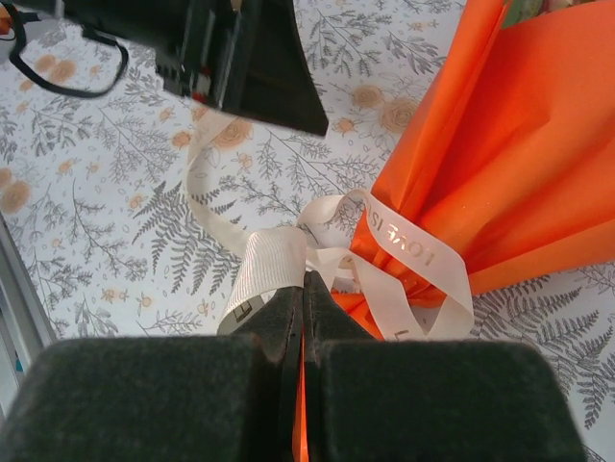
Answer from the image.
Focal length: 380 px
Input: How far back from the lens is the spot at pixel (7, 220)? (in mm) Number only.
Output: 420
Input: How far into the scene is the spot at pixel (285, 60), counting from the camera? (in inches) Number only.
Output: 8.6
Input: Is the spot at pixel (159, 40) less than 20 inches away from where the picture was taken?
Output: yep
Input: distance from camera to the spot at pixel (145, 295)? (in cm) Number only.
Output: 34.6
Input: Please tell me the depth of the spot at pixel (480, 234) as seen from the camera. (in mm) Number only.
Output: 228
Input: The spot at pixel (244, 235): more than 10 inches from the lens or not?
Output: yep
